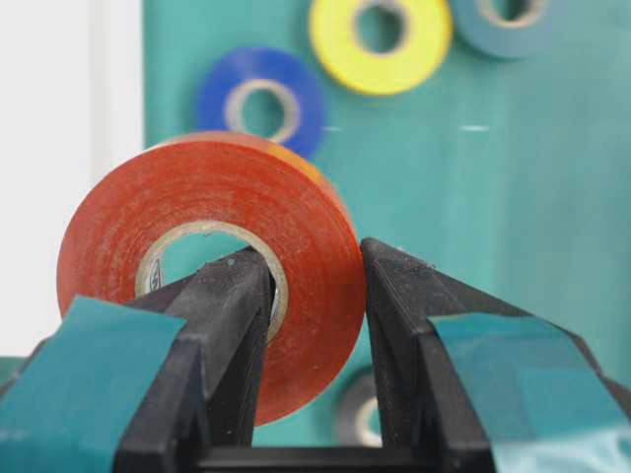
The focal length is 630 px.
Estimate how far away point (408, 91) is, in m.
0.386
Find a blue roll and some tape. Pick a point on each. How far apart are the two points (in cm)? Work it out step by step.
Blue roll: at (523, 36), depth ≈ 36.6 cm
Tape: at (369, 73), depth ≈ 36.4 cm
Difference in the image plane ≈ 9.3 cm
Depth difference = 36.6 − 36.4 = 0.2 cm
Straight-line distance = √(difference in the image plane² + depth difference²) = √(9.3² + 0.2²) = 9.3 cm
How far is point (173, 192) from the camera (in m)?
0.139
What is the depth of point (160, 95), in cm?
37.6
